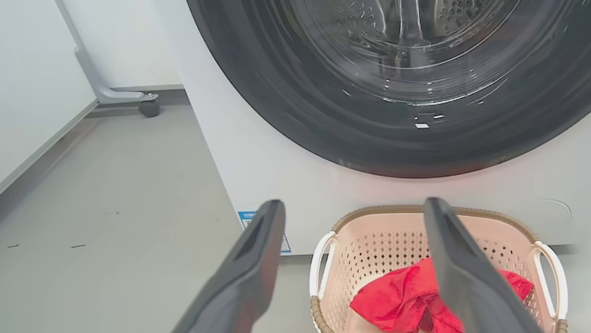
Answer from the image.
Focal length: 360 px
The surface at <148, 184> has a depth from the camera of eight hundred sixty-nine millimetres.
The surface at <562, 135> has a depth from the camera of three hundred ninety-four millimetres.
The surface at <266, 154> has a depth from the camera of four hundred ninety-two millimetres.
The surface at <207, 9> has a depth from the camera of three hundred fifty-four millimetres.
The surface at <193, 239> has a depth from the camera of seven hundred nine millimetres.
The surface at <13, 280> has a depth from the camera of seven hundred eleven millimetres.
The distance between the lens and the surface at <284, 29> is three hundred eighty-three millimetres.
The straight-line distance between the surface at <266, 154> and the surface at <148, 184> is four hundred seventy-nine millimetres.
